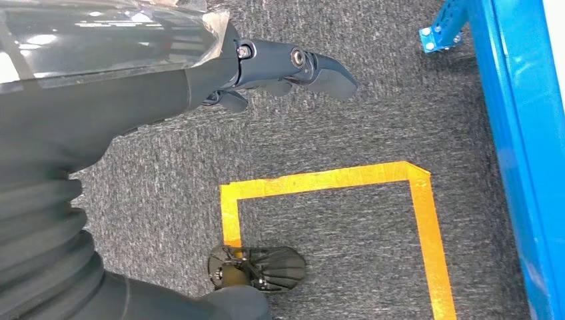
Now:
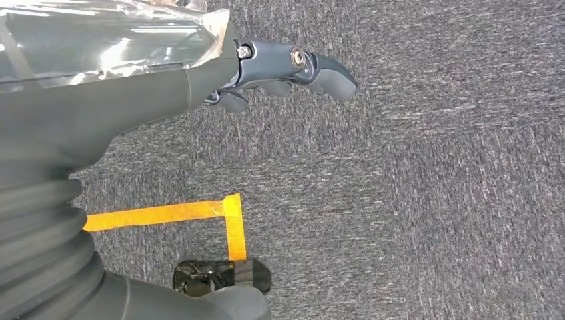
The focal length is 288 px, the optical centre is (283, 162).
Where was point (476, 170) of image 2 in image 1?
hidden
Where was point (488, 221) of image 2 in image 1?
hidden
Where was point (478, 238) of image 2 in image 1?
hidden
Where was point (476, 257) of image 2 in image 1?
hidden
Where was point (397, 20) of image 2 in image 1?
out of view
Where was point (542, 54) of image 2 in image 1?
out of view
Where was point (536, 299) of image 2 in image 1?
out of view
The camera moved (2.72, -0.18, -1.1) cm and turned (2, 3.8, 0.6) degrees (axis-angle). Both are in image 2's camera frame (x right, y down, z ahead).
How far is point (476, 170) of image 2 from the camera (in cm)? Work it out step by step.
Same point in image 1: hidden, so can't triangulate
Estimated depth ≈ 35.0 cm
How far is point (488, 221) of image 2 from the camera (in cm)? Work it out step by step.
Same point in image 1: hidden, so can't triangulate
Estimated depth ≈ 34.0 cm
